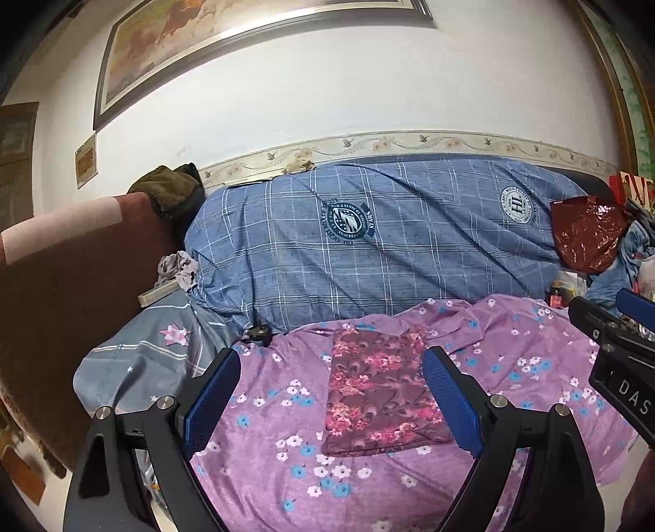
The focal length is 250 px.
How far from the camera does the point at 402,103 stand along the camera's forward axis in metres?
0.778

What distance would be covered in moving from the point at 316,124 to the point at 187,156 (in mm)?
591

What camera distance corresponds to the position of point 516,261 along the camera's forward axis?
0.598 meters

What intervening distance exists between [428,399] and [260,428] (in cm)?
28.8

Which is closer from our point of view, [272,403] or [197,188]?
[272,403]

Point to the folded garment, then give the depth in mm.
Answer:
[379,393], 374 mm

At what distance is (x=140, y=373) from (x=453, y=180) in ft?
3.050

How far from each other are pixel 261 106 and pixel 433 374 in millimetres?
1079

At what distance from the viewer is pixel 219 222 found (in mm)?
717

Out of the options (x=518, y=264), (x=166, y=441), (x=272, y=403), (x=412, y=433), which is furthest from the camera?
(x=518, y=264)

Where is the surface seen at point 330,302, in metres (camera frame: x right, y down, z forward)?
(0.000, 0.066, 0.673)

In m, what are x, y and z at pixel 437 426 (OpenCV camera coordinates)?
(0.151, 0.209, 0.286)

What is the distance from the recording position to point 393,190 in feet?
2.156

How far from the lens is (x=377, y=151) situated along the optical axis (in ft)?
2.781

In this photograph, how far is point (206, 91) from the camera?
0.788 metres

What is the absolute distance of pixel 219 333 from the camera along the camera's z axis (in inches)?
24.23

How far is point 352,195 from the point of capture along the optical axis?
67.2 centimetres

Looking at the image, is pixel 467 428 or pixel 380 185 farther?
pixel 380 185

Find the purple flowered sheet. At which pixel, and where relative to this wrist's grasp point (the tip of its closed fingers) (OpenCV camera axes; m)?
(262, 471), offset (-0.104, 0.261, 0.160)
